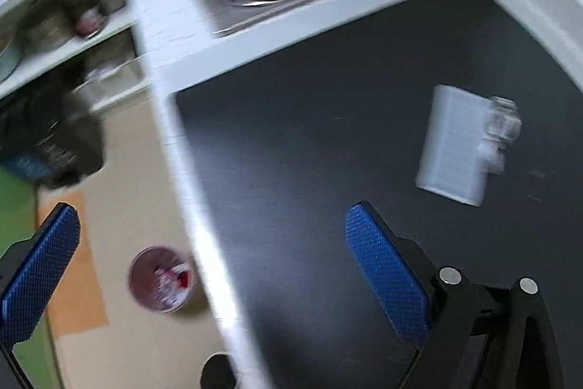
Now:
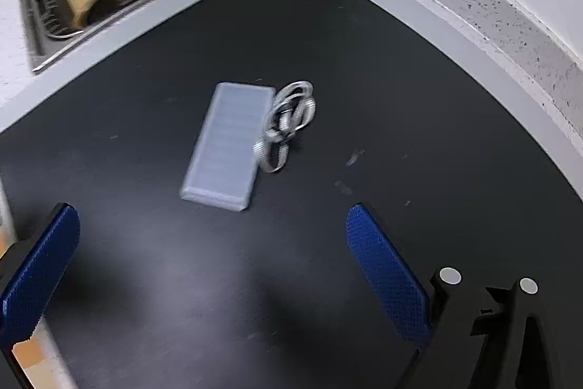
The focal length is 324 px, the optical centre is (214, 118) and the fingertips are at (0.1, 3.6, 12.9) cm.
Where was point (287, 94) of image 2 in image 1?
[494, 107]
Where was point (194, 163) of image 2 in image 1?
[426, 155]
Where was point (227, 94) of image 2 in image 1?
[450, 97]
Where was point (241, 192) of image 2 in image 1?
[462, 186]
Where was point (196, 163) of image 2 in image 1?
[427, 154]
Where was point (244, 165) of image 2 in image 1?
[465, 163]
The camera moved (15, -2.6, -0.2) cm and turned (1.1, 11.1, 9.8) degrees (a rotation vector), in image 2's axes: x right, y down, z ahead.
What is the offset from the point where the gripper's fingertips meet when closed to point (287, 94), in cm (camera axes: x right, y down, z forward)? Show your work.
In image 1: (494, 107)
Lens distortion: too large to triangulate
Estimated depth ≈ 27.4 cm
Right of the camera = (x - centre x) × depth / focal length = (287 - 214) × 27.4 / 324 = 6.2 cm
Down from the camera = (y - centre y) × depth / focal length = (94 - 118) × 27.4 / 324 = -2.0 cm
From the fingertips = (right, down, depth) - fingertips = (6.2, -2.0, 27.4) - (0.1, 3.6, 12.9) = (6.1, -5.6, 14.5) cm
Between the fingers? no
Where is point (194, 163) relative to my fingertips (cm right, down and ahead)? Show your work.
In image 1: (426, 155)
Lens distortion: too large to triangulate
Estimated depth ≈ 25.4 cm
Right of the camera = (x - centre x) × depth / focal length = (194 - 214) × 25.4 / 324 = -1.6 cm
Down from the camera = (y - centre y) × depth / focal length = (163 - 118) × 25.4 / 324 = 3.5 cm
From the fingertips = (right, down, depth) - fingertips = (-1.6, 3.5, 25.4) - (0.1, 3.6, 12.9) = (-1.7, -0.1, 12.5) cm
Between the fingers? no
